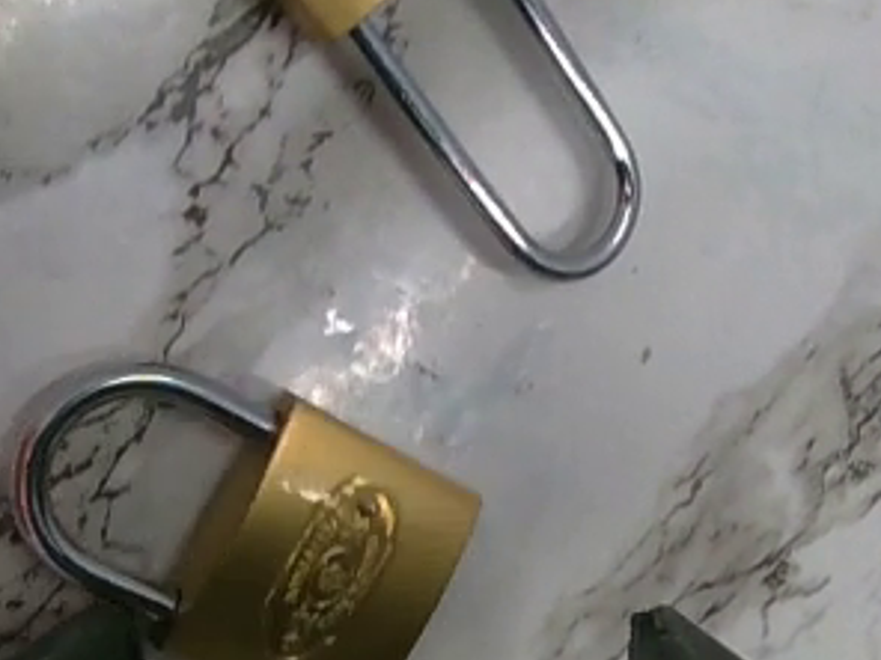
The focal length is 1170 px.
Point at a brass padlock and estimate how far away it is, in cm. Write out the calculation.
Location: (322, 551)
Edge pixels: (36, 418), (424, 626)
Apparent span = sqrt((424 - 36)^2 + (626 - 418)^2) = 440 px
Physical span ≈ 5.6 cm
Distance from the camera = focal length * physical span / apparent span = 1170 * 5.6 / 440 = 14.9 cm
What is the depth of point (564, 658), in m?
0.184
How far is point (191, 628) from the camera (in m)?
0.147
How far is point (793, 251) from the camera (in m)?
0.183
